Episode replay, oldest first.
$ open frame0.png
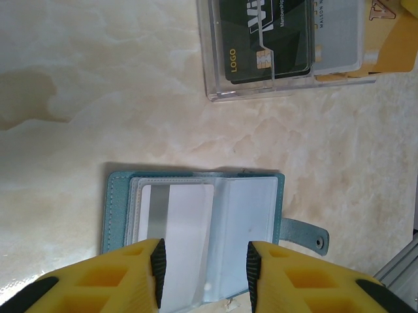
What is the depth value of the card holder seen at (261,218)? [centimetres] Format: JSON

{"answer_cm": 21.6}

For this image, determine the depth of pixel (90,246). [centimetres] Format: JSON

{"answer_cm": 14.8}

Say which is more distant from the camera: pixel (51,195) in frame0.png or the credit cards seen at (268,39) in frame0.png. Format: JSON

{"answer": "credit cards seen at (268,39) in frame0.png"}

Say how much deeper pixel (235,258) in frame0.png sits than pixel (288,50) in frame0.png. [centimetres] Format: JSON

{"answer_cm": 2.7}

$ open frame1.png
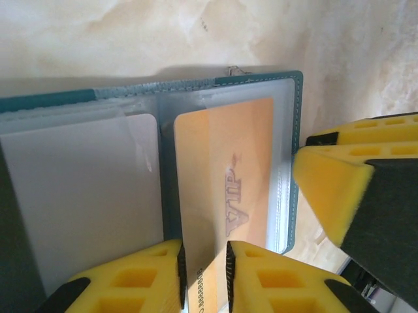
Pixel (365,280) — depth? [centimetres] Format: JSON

{"answer_cm": 29.4}

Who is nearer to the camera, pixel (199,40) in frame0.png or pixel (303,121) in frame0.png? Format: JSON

{"answer": "pixel (199,40) in frame0.png"}

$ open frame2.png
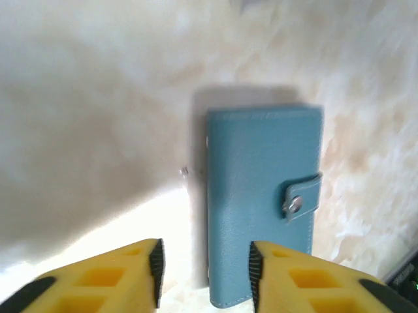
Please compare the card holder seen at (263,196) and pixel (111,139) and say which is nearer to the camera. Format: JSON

{"answer": "pixel (111,139)"}

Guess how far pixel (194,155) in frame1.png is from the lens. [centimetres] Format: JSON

{"answer_cm": 7.9}

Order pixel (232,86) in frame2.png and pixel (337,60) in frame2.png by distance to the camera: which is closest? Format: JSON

{"answer": "pixel (232,86) in frame2.png"}

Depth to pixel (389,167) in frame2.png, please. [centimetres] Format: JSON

{"answer_cm": 24.1}

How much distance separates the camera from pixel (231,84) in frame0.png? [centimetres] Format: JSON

{"answer_cm": 19.6}

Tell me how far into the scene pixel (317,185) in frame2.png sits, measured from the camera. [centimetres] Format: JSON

{"answer_cm": 15.0}

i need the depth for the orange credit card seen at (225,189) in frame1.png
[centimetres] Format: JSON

{"answer_cm": 9.5}

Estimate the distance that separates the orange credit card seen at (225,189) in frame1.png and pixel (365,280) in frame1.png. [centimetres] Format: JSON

{"answer_cm": 29.8}

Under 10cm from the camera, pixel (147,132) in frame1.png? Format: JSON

{"answer": true}

